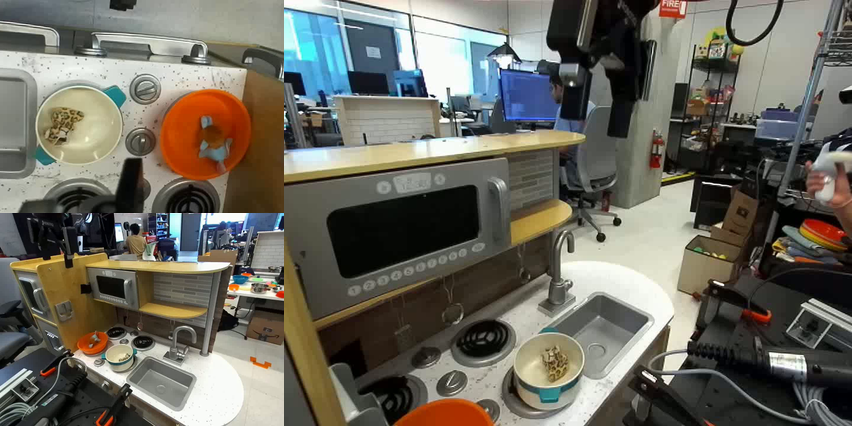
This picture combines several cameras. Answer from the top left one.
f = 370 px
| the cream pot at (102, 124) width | 127 mm. |
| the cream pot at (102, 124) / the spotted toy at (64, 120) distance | 60 mm. |
